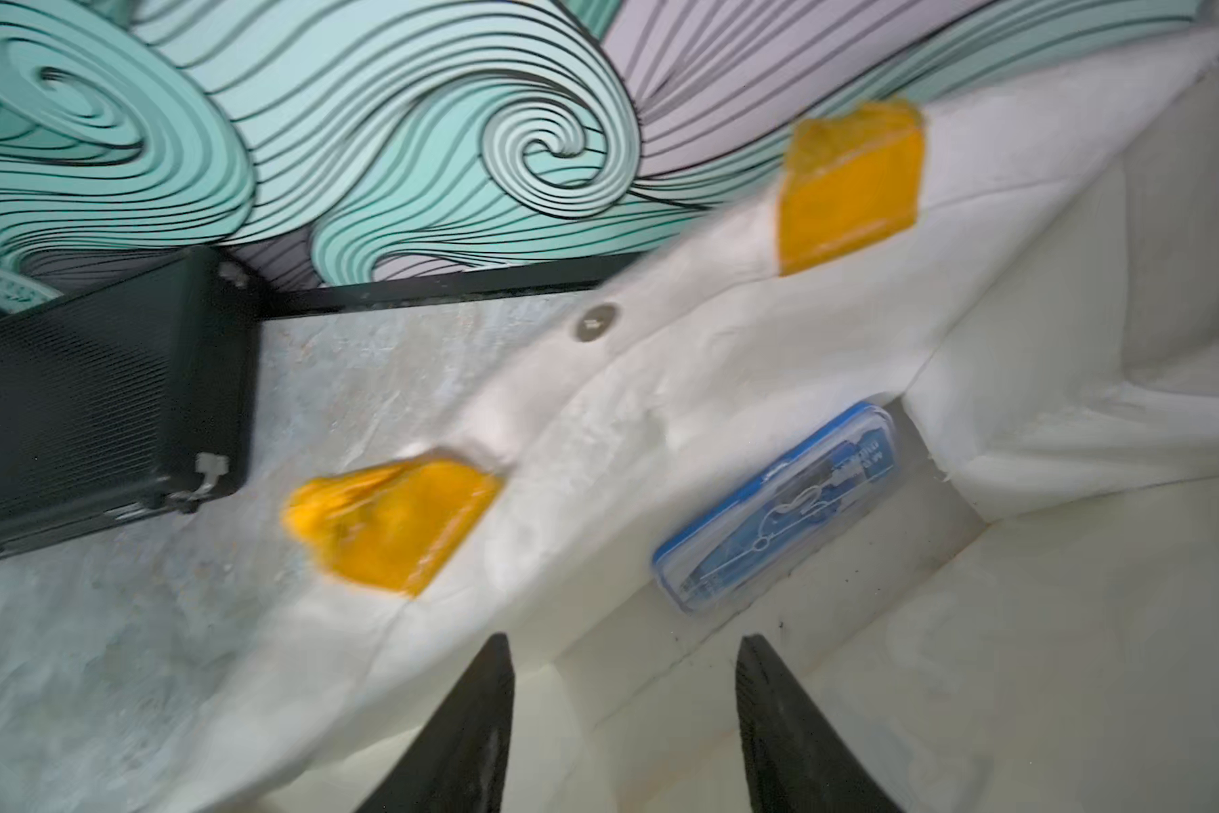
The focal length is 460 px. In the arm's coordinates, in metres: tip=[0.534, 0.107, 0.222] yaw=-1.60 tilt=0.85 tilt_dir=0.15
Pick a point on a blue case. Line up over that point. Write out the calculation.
Blue case: pixel (827, 478)
Spot straight below the gripper: (679, 616)
Offset right in the picture: about 0.087 m
Offset up in the picture: about 0.069 m
Picture right, in the arm's axes = (cos(yaw), sin(yaw)) = (cos(-1.60), sin(-1.60)) = (-0.029, -1.000)
Picture up, in the arm's axes = (-sin(yaw), cos(yaw)) = (1.000, -0.029)
Move = offset right * picture right + offset up * picture up = 0.087 * (-0.029, -1.000) + 0.069 * (1.000, -0.029) = (0.066, -0.089) m
New position = tip + move = (0.534, 0.107) + (0.066, -0.089) = (0.600, 0.018) m
Distance to move = sqrt(0.066^2 + (-0.089)^2) = 0.111 m
Lined up to begin with (within 0.02 m)? 0.111 >= 0.02, so no
